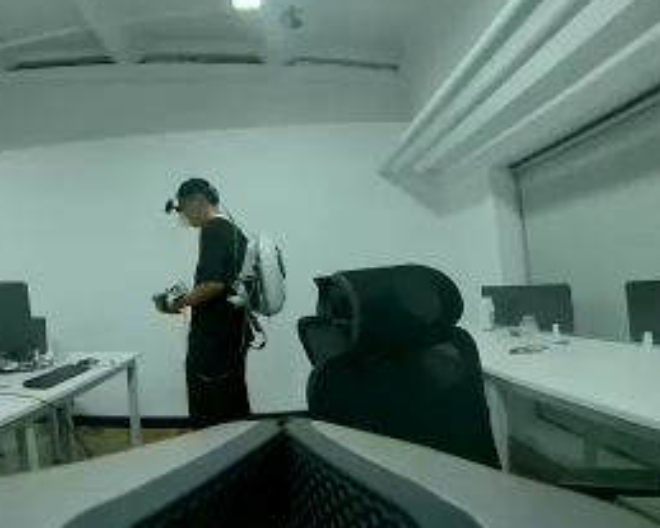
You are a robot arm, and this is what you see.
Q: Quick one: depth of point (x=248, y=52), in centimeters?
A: 325.1 centimeters
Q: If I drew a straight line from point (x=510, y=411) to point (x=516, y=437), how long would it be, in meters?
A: 0.166 meters
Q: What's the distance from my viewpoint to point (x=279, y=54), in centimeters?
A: 311.6 centimeters
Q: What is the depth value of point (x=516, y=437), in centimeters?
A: 226.7 centimeters
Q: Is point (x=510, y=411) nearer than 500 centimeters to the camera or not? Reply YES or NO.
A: YES
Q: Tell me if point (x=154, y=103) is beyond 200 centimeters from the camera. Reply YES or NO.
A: YES
